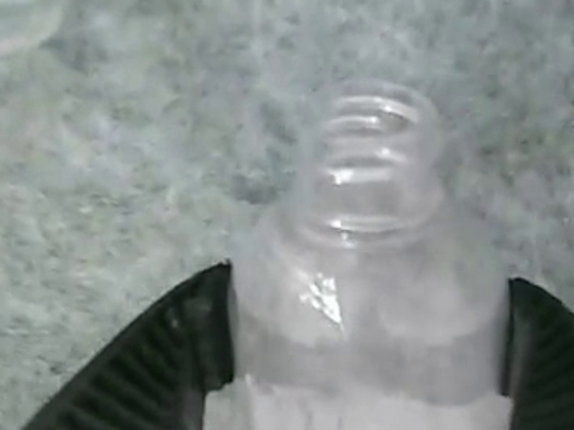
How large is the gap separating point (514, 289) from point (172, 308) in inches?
2.18

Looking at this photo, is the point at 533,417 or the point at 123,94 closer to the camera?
the point at 533,417

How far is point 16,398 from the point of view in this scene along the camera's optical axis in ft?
0.671

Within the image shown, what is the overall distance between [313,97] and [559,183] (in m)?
0.047

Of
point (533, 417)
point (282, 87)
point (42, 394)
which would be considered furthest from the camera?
point (42, 394)

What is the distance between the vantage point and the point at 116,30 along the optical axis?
0.445 ft

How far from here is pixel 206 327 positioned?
0.121 metres

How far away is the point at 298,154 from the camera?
0.143m

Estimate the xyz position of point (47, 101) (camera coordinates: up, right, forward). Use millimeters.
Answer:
(21, -44, 147)

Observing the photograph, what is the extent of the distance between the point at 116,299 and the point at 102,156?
3.8cm

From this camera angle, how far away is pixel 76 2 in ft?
0.439

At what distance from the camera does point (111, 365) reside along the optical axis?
0.110 meters

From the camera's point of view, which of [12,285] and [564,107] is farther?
[12,285]

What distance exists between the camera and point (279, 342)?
0.406ft

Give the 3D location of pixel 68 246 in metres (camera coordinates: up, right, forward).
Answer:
(-0.006, -0.046, 0.169)

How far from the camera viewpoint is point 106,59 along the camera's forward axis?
14.0 centimetres

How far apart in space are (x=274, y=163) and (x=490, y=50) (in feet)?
0.148

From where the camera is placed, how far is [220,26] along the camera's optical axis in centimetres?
13.2

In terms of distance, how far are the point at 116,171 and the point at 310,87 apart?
0.044 m

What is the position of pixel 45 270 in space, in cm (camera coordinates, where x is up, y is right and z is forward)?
(-1.2, -5.2, 17.5)

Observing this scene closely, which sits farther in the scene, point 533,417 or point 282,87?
point 282,87

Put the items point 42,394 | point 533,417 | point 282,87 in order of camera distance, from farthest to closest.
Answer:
point 42,394, point 282,87, point 533,417

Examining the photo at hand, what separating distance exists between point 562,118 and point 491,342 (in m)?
0.041
